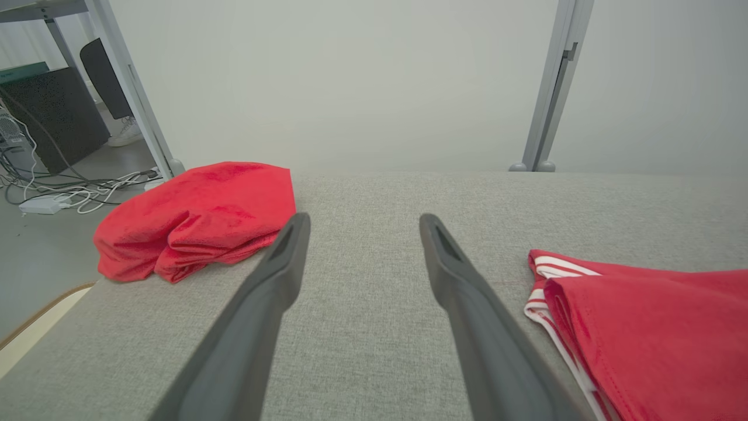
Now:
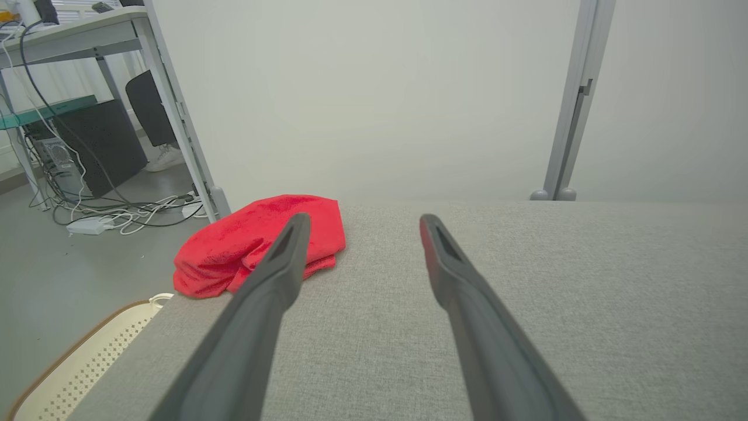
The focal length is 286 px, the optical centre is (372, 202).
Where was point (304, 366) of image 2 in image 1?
hidden
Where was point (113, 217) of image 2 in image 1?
[69, 195]
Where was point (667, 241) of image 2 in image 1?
[651, 214]
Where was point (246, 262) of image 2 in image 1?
[170, 239]
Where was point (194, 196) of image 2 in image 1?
[157, 172]
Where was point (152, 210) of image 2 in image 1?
[112, 187]
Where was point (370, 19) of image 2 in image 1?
out of view
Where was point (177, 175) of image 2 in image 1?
[142, 149]
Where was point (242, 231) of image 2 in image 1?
[172, 204]
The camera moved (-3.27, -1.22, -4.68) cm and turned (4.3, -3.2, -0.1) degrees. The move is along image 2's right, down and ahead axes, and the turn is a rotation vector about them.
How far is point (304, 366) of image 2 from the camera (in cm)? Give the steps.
In image 1: hidden, so can't triangulate
Depth by eye ≈ 24.5 cm
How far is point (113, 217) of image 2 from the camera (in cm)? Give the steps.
In image 1: (69, 195)
Lens distortion: too large to triangulate
Depth by eye ≈ 131.5 cm
